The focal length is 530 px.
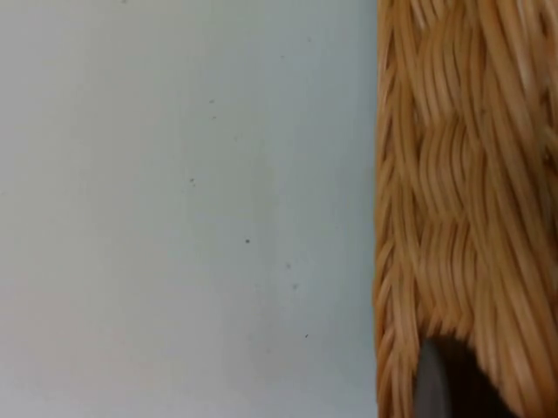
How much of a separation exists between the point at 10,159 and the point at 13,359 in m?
0.07

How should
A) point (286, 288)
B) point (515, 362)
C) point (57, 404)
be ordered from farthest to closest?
1. point (286, 288)
2. point (57, 404)
3. point (515, 362)

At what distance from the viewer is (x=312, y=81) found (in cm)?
29.6

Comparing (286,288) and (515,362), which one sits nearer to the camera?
(515,362)

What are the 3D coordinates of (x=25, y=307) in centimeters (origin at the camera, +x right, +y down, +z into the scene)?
(-9.6, 3.3, 20.2)

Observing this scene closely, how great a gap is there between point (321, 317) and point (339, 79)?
0.443 feet

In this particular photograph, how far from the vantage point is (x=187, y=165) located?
0.807ft

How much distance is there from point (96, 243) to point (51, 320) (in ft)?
0.11

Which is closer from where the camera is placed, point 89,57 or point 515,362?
point 515,362

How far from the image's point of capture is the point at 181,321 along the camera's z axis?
23.6 cm

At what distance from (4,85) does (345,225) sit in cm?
17.7

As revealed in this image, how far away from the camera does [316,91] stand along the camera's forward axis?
296mm

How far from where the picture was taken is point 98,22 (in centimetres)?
22.9

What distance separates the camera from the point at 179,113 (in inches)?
9.70

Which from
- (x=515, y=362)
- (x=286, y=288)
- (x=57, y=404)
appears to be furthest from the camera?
(x=286, y=288)

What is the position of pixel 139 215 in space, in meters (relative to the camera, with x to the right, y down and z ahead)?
(-0.061, -0.001, 0.231)

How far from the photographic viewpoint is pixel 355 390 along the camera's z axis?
289 millimetres

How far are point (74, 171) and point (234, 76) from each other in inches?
3.68

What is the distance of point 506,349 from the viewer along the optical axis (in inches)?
3.81

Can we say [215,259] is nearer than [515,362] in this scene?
No

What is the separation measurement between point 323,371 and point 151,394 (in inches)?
3.67

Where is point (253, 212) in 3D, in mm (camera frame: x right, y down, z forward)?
(-14, -3, 264)

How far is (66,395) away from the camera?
8.15 inches
